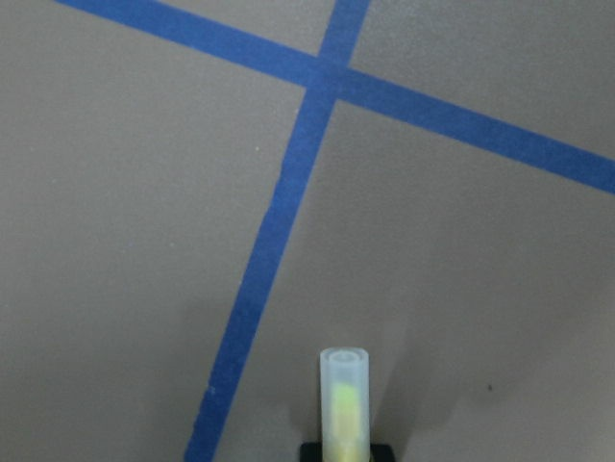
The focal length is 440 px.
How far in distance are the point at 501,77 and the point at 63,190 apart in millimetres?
146

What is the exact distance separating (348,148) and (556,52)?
72 millimetres

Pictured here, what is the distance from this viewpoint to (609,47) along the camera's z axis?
139 mm

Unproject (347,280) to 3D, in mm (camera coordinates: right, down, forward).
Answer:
(13, 17, 149)

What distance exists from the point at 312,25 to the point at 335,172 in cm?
4.6

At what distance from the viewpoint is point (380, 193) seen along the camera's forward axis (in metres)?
0.145

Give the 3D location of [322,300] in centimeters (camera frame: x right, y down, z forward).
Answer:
(0.5, 2.4, 15.0)

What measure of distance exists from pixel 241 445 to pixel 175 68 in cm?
12.9

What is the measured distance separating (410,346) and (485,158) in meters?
0.067

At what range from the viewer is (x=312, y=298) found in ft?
0.491

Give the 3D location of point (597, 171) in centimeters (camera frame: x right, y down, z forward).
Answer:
(9.4, -1.9, 14.3)

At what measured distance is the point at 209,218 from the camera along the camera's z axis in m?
0.147

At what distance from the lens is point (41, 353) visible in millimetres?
153

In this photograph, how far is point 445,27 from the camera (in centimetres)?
13.9

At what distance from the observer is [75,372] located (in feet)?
0.505

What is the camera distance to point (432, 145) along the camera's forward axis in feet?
0.470

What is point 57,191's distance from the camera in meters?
0.147

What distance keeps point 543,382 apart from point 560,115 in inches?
3.53
